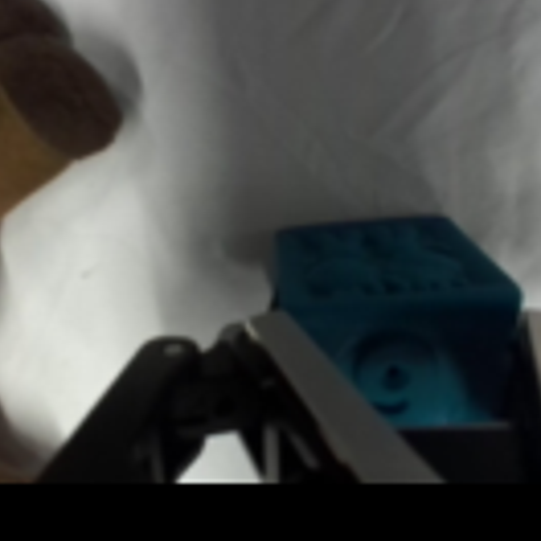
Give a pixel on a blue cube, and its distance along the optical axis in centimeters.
(395, 313), 12 cm
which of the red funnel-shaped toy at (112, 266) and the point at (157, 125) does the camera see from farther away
no red funnel-shaped toy in view
